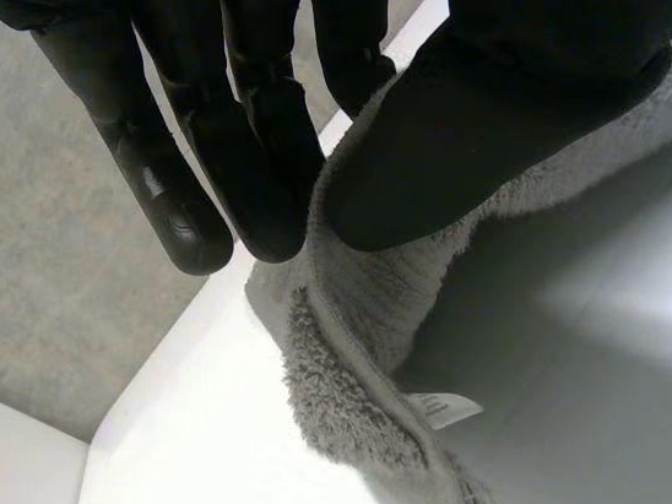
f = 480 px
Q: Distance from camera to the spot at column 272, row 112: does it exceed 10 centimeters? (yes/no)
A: yes
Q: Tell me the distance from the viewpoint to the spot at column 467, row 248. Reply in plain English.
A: The depth at the spot at column 467, row 248 is 23.3 centimeters.
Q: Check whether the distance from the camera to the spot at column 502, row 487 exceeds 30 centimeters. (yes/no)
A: no
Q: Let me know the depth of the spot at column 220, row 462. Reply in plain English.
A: The spot at column 220, row 462 sits 31.4 centimeters from the camera.
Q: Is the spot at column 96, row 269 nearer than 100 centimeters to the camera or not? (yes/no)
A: yes
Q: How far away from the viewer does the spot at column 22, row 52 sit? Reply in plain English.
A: Measured from the camera, the spot at column 22, row 52 is 54.8 centimeters away.
